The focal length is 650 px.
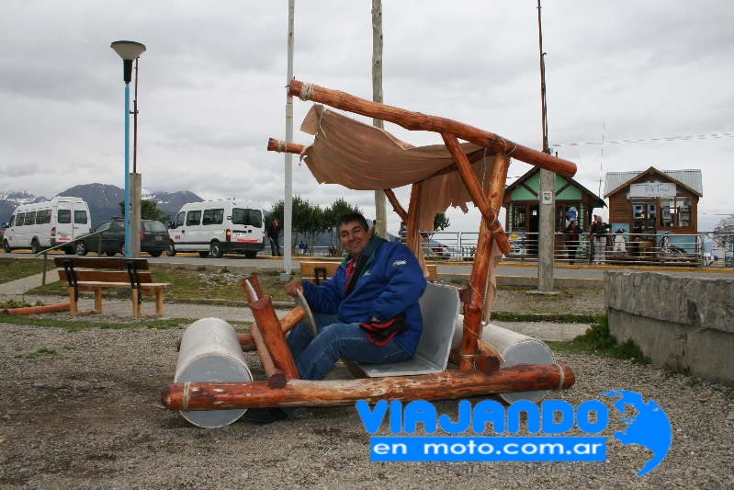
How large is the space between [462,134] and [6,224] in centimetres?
3143

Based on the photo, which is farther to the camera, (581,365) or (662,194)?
(662,194)

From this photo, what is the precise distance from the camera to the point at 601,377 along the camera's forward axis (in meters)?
6.13

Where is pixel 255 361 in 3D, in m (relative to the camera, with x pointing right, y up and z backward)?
(-1.17, -1.23, -6.82)

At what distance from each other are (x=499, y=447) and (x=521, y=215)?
95.2 ft

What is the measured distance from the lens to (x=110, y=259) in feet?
34.1

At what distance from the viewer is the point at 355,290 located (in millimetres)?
5098

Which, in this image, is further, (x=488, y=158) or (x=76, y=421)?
(x=488, y=158)

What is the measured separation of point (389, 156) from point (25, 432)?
323cm

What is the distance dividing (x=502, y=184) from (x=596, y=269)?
16.0 meters

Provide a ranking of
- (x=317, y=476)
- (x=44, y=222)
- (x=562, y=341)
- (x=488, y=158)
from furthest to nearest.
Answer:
(x=44, y=222), (x=562, y=341), (x=488, y=158), (x=317, y=476)

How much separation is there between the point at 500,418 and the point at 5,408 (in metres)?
3.60

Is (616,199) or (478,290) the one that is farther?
(616,199)

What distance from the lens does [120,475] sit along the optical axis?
3566 mm

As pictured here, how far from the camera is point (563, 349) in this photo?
7566 millimetres

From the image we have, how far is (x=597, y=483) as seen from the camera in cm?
359

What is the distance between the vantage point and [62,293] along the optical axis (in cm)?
1451

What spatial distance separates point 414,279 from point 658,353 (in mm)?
2927

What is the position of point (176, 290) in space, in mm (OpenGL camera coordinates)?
(-4261, -1029, -14508)

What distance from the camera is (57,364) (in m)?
6.32

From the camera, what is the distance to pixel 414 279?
15.5 ft

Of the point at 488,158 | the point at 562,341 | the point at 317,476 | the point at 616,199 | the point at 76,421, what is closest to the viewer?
the point at 317,476

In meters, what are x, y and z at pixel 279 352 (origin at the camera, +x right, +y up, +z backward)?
(-0.60, -0.74, -4.43)
